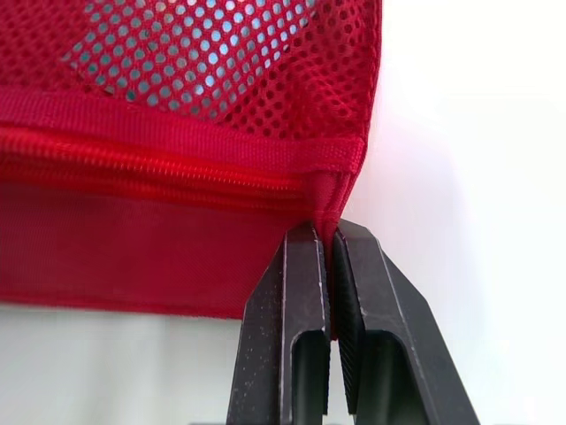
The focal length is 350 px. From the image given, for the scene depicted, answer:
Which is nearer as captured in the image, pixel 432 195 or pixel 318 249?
pixel 318 249

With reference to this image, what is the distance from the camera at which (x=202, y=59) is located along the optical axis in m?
0.113

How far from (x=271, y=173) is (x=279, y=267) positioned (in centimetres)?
3.5

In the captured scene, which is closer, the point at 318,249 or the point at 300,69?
the point at 318,249

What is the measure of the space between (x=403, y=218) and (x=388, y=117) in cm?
3.8

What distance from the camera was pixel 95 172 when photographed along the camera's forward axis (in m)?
0.089

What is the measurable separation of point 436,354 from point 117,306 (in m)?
0.083

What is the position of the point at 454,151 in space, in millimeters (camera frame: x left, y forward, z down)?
(-64, 130, -22)

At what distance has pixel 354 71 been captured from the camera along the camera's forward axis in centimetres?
11.4

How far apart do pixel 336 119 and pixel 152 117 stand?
53mm

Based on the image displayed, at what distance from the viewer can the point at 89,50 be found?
109mm

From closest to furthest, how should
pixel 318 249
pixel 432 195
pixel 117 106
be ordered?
pixel 318 249
pixel 117 106
pixel 432 195

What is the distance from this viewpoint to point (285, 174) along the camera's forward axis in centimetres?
9.8

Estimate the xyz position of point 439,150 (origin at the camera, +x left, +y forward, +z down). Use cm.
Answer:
(-5.7, 12.8, -2.2)

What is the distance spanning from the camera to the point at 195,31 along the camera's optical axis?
0.115m

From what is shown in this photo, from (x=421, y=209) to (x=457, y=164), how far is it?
0.027 meters

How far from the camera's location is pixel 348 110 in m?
0.104

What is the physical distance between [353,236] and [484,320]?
68 mm

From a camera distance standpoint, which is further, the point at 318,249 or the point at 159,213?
the point at 159,213

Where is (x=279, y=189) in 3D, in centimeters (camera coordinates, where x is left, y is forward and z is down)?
(0.2, 9.6, -0.6)

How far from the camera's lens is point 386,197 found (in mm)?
113

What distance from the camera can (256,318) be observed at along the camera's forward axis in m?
0.062

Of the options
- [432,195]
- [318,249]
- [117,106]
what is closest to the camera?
[318,249]
